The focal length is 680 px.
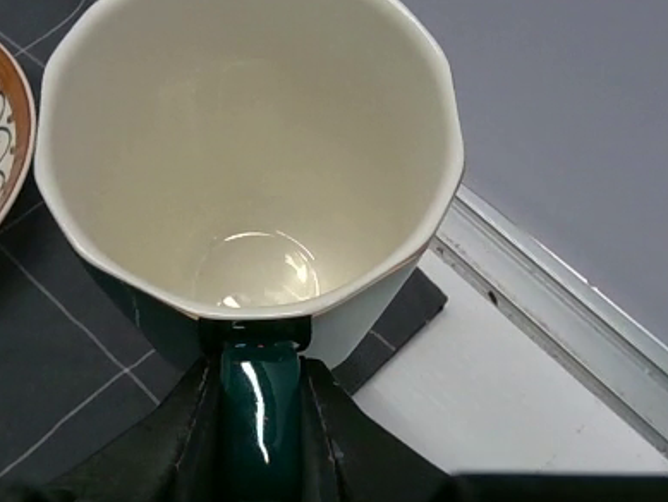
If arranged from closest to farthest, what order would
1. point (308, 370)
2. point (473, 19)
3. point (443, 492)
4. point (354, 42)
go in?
point (443, 492) < point (308, 370) < point (354, 42) < point (473, 19)

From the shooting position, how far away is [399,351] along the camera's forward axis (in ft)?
1.01

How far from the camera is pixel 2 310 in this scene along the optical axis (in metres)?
0.28

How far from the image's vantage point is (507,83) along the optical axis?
1.019 feet

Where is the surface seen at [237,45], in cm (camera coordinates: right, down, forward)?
(-2.3, -4.8, 15.7)

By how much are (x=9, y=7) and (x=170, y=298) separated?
0.35 meters

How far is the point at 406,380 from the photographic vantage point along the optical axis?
0.30m

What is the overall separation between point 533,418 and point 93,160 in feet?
0.75

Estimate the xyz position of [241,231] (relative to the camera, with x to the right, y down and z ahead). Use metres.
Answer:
(-0.026, -0.005, 0.188)

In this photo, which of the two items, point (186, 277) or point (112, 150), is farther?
point (186, 277)

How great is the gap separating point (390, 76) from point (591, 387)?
21.8 centimetres

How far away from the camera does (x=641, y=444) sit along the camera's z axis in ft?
0.99

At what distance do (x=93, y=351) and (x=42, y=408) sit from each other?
0.03m

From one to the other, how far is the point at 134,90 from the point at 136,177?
20 millimetres

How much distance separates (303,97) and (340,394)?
79 mm

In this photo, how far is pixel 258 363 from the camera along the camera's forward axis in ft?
0.40

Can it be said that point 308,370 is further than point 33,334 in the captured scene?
No

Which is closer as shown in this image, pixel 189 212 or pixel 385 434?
pixel 385 434

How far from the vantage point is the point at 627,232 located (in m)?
0.31

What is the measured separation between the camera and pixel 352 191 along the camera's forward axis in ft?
0.57

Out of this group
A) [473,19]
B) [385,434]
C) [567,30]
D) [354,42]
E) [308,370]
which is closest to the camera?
[385,434]

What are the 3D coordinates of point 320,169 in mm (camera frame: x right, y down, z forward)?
(-4, -21, 176)

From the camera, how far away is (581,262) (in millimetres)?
338
